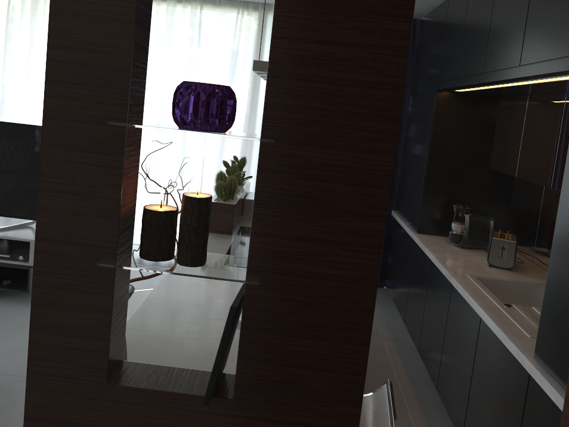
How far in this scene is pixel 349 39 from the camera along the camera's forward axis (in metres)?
1.02

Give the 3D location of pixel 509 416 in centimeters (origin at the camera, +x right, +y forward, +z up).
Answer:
(93, 227, -83)

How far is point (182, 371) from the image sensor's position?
1.26 m

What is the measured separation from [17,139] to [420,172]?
9.99ft

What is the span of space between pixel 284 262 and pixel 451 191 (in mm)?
3210

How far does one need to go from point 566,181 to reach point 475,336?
3.54 feet

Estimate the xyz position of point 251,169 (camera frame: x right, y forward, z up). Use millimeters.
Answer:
(-323, 5124, 428)

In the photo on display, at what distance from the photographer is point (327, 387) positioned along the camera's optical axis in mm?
1160

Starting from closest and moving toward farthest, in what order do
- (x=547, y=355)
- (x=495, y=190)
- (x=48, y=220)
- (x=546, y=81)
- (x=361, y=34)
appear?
1. (x=361, y=34)
2. (x=48, y=220)
3. (x=547, y=355)
4. (x=546, y=81)
5. (x=495, y=190)

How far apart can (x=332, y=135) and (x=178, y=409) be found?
2.21 ft

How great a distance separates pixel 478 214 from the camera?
3.75 metres

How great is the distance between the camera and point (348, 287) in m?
1.12

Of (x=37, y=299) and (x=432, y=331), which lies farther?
(x=432, y=331)

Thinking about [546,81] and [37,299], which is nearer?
[37,299]

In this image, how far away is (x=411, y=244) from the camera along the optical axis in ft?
14.0

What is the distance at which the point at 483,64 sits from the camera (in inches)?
115

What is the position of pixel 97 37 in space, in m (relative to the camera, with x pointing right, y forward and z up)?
(-0.38, 1.03, 0.35)

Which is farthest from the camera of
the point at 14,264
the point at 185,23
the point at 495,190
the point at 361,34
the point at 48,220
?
the point at 185,23

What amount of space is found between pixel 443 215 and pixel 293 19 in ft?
10.9

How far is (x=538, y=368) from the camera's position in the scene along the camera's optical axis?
6.60 ft

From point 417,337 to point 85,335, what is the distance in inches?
120

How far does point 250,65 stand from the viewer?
16.3 ft
